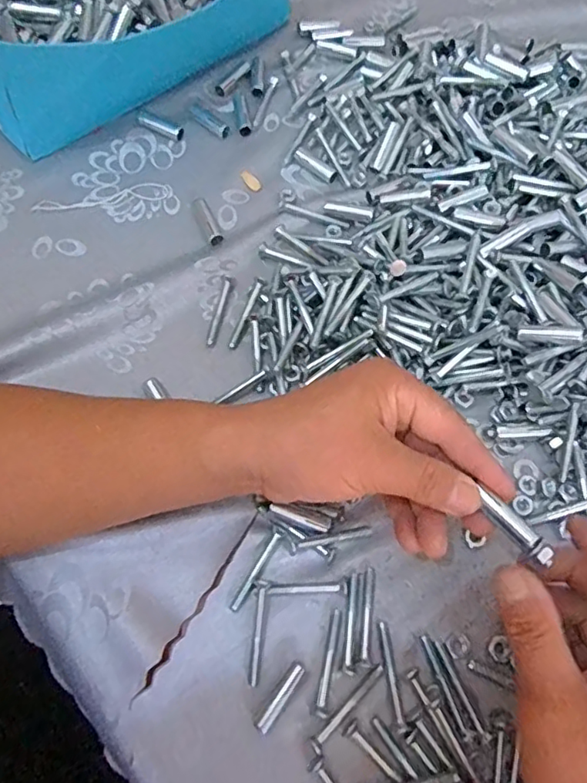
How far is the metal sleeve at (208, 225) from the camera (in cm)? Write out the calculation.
Edge pixels: (195, 199), (217, 246)
Actual size ≈ 4.0 cm
Apparent size = √((217 − 195)² + (246 − 199)²) = 52 px
Focal length ≈ 580 px
Distance = focal length × actual size ÷ apparent size = 580 × 4.0 ÷ 52 = 44.6 cm
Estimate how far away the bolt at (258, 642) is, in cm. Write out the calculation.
Edge pixels: (264, 584), (253, 687)
Actual size ≈ 6.0 cm
Apparent size = √((264 − 253)² + (687 − 584)²) = 104 px
Distance = focal length × actual size ÷ apparent size = 580 × 6.0 ÷ 104 = 33.5 cm
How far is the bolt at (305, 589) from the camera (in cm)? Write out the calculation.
Edge pixels: (266, 591), (345, 587)
Actual size ≈ 4.7 cm
Apparent size = √((345 − 266)² + (591 − 587)²) = 79 px
Distance = focal length × actual size ÷ apparent size = 580 × 4.7 ÷ 79 = 34.5 cm
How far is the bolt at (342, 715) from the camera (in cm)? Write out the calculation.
Edge pixels: (381, 664), (313, 750)
Actual size ≈ 6.0 cm
Apparent size = √((381 − 313)² + (750 − 664)²) = 110 px
Distance = focal length × actual size ÷ apparent size = 580 × 6.0 ÷ 110 = 31.6 cm
